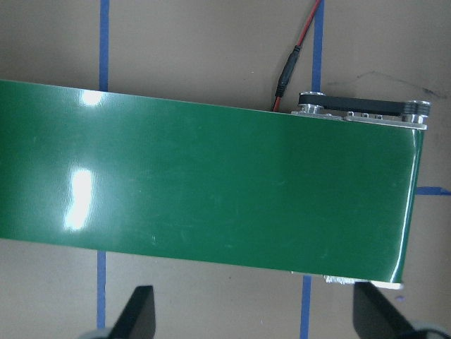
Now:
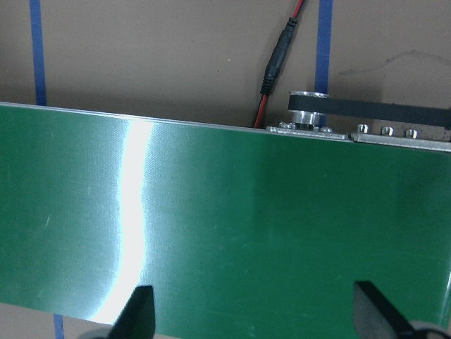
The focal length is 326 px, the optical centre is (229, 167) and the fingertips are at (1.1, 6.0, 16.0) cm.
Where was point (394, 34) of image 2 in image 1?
[362, 60]
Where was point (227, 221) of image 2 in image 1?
[261, 173]
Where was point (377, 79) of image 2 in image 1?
[351, 88]
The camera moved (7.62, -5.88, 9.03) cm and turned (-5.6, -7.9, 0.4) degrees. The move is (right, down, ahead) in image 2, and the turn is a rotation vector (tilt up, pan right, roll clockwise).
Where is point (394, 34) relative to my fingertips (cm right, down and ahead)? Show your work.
Match in image 1: (362, 60)
Lens distortion: small
With the camera's turn undone = (362, 60) rotated by (5.6, 7.9, -0.4) degrees = (424, 13)
Parallax in x = 424 - 394 = 30 px
Pixels from centre = 424 - 229 = 195 px
Depth = (focal length * move right - pixels from centre * move ahead) / parallax = (326 * 7.62 - 195 * 9.03) / 30 = (2484.12 - 1760.85) / 30 = 723.27 / 30 = 24.1 cm
Right of the camera = (x - centre x) * depth / focal length = (394 - 229) * 24.1 / 326 = 12.2 cm
Down from the camera = (y - centre y) * depth / focal length = (34 - 167) * 24.1 / 326 = -9.8 cm
From the fingertips = (right, down, depth) - fingertips = (12.2, -9.8, 24.1) - (1.1, 6.0, 16.0) = (11.1, -15.8, 8.1) cm
Would the fingertips close on that exact spot? no
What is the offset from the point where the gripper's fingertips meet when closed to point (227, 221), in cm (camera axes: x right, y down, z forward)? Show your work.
Match in image 1: (261, 173)
Lens distortion: small
With the camera's turn undone = (261, 173) rotated by (5.6, 7.9, -0.4) degrees = (307, 140)
Parallax in y = 140 - 221 = -81 px
Pixels from centre = 140 - 167 = -27 px
Depth = (focal length * move down - pixels from centre * move ahead) / parallax = (326 * (-5.88) - (-27) * 9.03) / (-81) = (-1916.88 - (-243.81)) / (-81) = -1673.07 / (-81) = 20.7 cm
Right of the camera = (x - centre x) * depth / focal length = (227 - 229) * 20.7 / 326 = -0.1 cm
Down from the camera = (y - centre y) * depth / focal length = (221 - 167) * 20.7 / 326 = 3.4 cm
From the fingertips = (right, down, depth) - fingertips = (-0.1, 3.4, 20.7) - (1.1, 6.0, 16.0) = (-1.2, -2.6, 4.7) cm
Would the fingertips close on that exact spot? no
